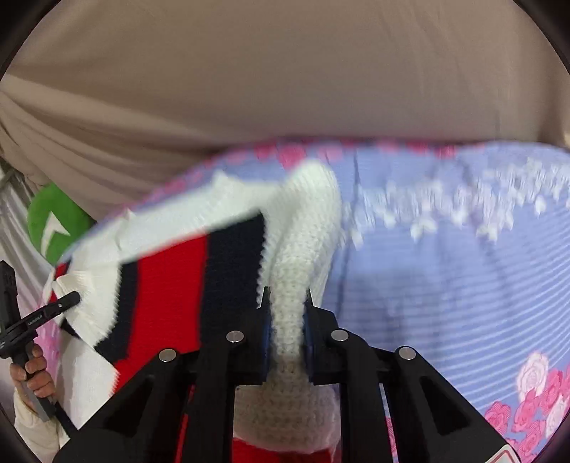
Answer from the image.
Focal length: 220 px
1. Estimate the camera's range to point <253, 143>. (Unit: inches) Return JSON.
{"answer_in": 10}
2. Which sits closer to the camera, point <221, 229> or point <391, 195>, in this frame? Return JSON.
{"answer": "point <391, 195>"}
3. Determine the distance from point <313, 226> to point <253, 143>. (Unit: inches) Return JSON.
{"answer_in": 6}
